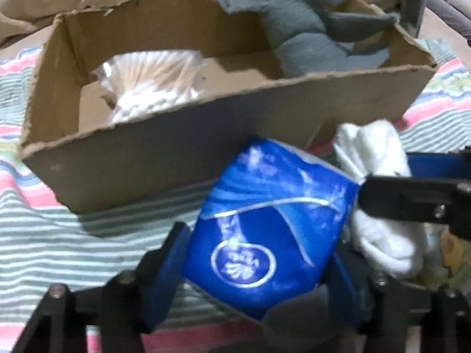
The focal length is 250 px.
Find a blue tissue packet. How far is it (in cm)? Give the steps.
Location: (270, 221)
Endpoints: (205, 200), (328, 258)
Span in the image = √((328 − 205)² + (258 − 200)²) = 136 px
Actual span ≈ 5.5 cm
Distance = focal length × actual span / span in the image = 250 × 5.5 / 136 = 10.1 cm
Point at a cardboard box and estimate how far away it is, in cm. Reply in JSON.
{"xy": [94, 167], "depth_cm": 8.4}
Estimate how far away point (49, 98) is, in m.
0.096
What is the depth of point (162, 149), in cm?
9.4
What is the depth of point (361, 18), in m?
0.155
